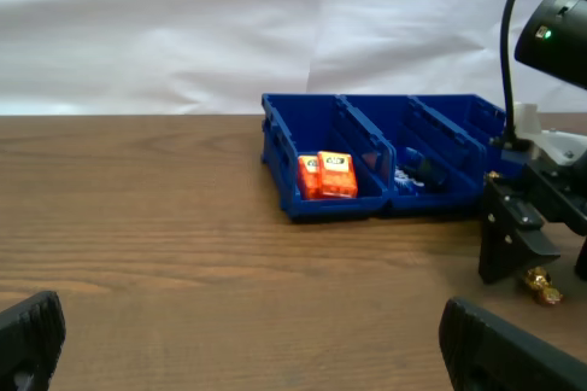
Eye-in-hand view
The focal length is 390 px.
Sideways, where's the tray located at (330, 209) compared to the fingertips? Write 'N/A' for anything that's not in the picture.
6.8 cm to the right.
